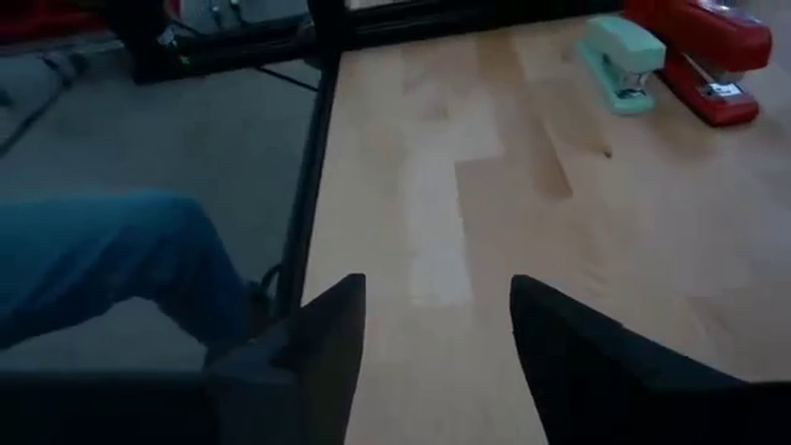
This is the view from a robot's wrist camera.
Q1. Distance between end-effector fingertips and the mint stapler near (623,56) in millimetres? No need to be exact. Answer in a sentence.
A1. I estimate 329 mm.

